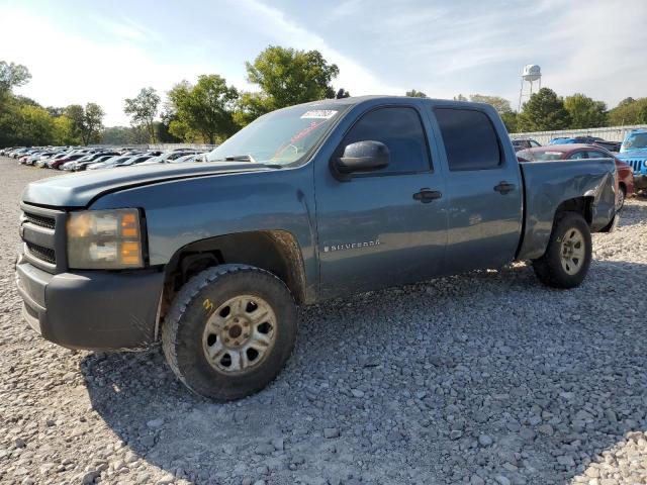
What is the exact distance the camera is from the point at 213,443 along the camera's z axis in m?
2.59

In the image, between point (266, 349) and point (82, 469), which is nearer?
point (82, 469)

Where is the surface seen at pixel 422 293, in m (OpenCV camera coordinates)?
(1.03, 0.54, 5.00)

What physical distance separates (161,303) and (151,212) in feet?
1.82

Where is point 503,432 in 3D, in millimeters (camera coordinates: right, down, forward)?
(1003, 1059, 2648)

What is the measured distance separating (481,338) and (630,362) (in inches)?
40.3

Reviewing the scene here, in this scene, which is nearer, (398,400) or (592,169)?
(398,400)

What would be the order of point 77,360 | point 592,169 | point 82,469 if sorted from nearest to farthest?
point 82,469 → point 77,360 → point 592,169

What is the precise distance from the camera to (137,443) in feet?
8.54

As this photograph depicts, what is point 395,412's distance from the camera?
2.87 m

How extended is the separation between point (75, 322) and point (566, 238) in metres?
4.53

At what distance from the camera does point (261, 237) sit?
3.23 meters

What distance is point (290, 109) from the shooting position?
4.15 meters

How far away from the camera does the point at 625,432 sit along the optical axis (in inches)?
103

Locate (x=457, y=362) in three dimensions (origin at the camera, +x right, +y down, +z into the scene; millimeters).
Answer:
(979, 876, 3484)

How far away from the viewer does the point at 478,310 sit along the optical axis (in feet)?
14.8

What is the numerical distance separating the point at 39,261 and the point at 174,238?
35.7 inches

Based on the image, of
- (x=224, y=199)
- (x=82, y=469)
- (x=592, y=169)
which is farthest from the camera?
(x=592, y=169)

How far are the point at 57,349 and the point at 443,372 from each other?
9.81 feet

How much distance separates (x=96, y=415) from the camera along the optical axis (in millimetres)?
2865

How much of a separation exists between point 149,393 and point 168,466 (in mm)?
789

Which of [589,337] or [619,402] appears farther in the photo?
[589,337]

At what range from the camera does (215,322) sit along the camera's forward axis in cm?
286
